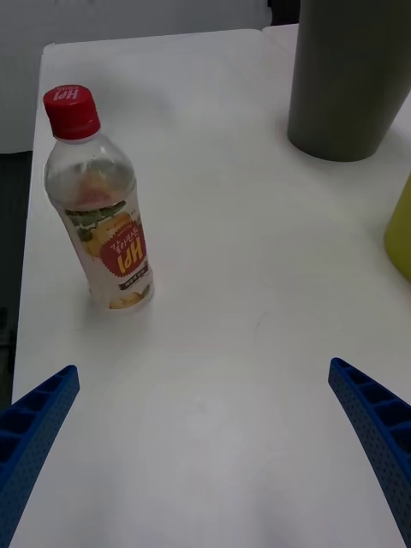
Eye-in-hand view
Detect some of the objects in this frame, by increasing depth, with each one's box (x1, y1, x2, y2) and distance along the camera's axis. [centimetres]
plastic bottle: [44, 85, 153, 310]; 23.2 cm
dark gray cup: [288, 0, 411, 161]; 43.0 cm

